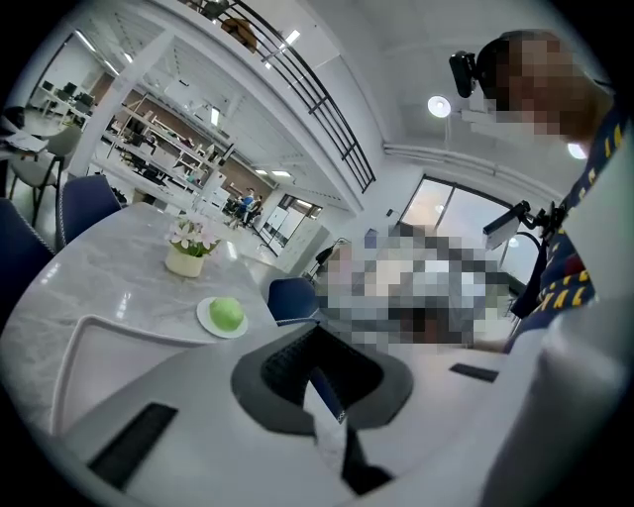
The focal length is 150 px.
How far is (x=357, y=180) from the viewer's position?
12.505 feet

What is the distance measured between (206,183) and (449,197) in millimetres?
5177

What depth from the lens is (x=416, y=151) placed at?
10.392 ft

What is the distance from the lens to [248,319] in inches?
18.03

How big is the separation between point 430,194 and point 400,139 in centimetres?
219.0

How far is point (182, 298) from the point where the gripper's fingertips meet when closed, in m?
0.461

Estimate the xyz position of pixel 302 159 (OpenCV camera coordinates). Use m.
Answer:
(-0.350, -2.201, 3.243)

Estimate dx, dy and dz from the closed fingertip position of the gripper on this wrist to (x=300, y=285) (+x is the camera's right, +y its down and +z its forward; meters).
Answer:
(-0.116, 0.168, 0.840)

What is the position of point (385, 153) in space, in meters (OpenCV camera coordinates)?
(2.212, -3.161, 4.077)

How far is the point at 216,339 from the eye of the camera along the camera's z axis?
1.009 ft

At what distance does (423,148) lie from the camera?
2939 mm

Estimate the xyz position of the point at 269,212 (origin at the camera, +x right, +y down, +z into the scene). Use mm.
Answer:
(-2155, -1795, 6526)

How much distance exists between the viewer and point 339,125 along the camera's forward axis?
2.719 metres

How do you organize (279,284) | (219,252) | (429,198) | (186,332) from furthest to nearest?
(429,198), (279,284), (219,252), (186,332)

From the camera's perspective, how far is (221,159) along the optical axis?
1.765 metres

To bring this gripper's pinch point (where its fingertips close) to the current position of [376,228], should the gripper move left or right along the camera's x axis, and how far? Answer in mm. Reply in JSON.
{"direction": "right", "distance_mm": 1513}

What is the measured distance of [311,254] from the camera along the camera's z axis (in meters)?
4.416

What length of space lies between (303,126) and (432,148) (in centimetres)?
358.1

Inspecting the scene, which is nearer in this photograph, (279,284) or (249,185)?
(279,284)

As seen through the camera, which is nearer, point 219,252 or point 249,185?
point 219,252

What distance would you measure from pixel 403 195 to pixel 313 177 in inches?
101.53

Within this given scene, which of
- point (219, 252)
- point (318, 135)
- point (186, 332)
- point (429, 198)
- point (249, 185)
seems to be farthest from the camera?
point (249, 185)

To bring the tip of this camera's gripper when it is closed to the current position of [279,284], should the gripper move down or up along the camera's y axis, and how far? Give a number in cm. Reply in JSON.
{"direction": "down", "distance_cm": 17.1}

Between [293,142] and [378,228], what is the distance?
108.11 inches

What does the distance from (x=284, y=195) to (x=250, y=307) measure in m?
6.735

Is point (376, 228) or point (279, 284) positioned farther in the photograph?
point (376, 228)

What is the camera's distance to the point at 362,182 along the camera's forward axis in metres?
3.955
